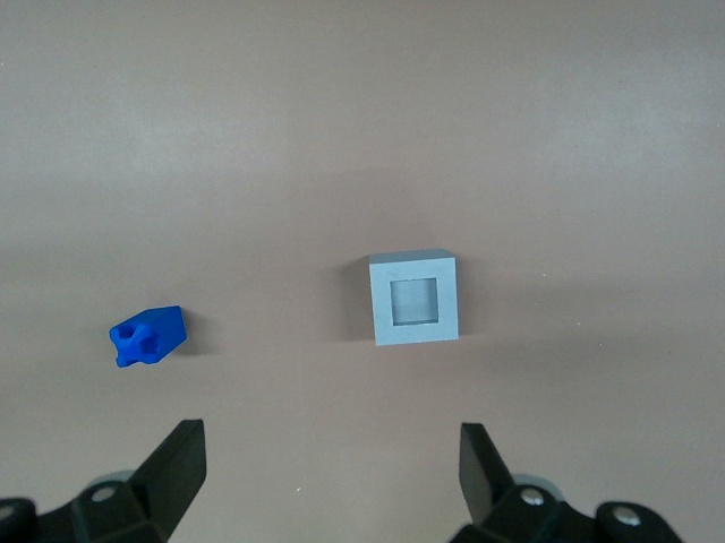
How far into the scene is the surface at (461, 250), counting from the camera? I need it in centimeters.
approximately 53.7 centimeters
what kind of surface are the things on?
a plain, smooth greyish-beige surface
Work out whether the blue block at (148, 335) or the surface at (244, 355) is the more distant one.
the surface at (244, 355)
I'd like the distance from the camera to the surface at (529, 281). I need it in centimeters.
approximately 54.4 centimeters
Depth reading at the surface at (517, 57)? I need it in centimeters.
approximately 50.0 centimeters
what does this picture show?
a light blue cube with a square recess and a smaller dark blue piece with holes sit on a plain surface, with two black gripper fingers at the bottom edge.
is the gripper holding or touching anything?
no, nothing
